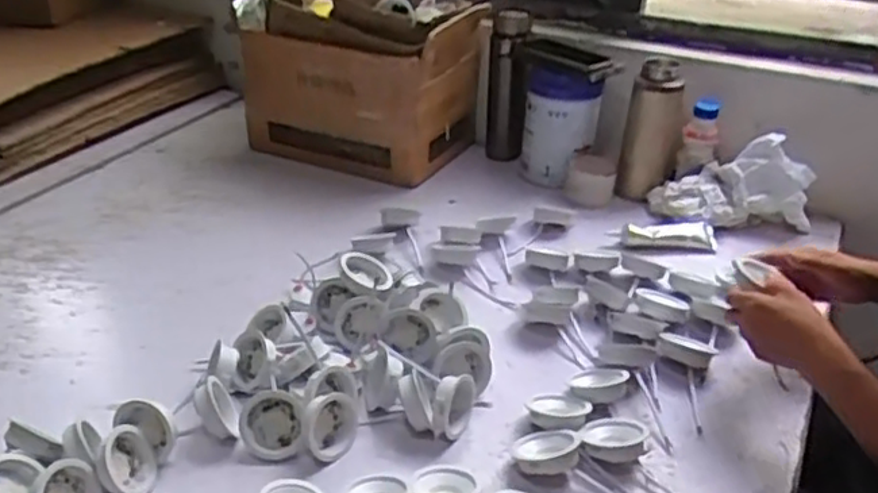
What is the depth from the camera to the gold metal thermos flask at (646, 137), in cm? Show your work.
Edge pixels: (666, 57), (640, 200)
Actual size across the line of sight ≈ 24.2 cm
Size in the image = √((666 − 640)² + (200 − 57)²) = 145 px
Focal length ≈ 800 px
Depth = focal length × actual size ÷ size in the image = 800 × 24.2 ÷ 145 = 133.5 cm
